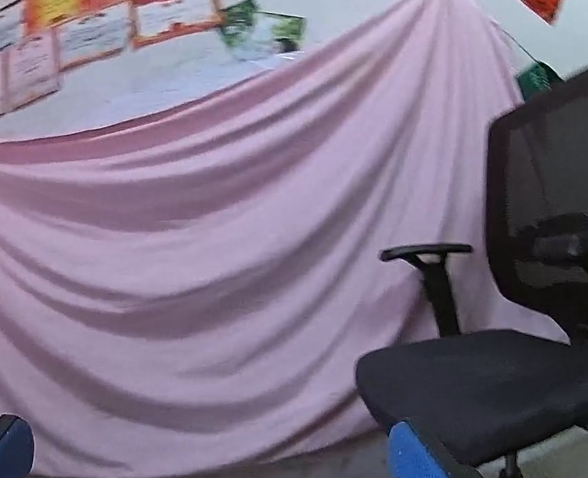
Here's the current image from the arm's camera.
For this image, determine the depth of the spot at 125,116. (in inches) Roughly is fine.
44 in or so.
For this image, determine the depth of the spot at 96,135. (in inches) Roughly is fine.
41 in or so.
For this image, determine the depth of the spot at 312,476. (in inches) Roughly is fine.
41 in or so.
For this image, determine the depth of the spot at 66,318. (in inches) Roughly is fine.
39 in or so.
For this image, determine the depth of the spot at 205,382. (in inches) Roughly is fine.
39 in or so.
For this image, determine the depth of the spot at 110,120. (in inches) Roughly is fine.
44 in or so.
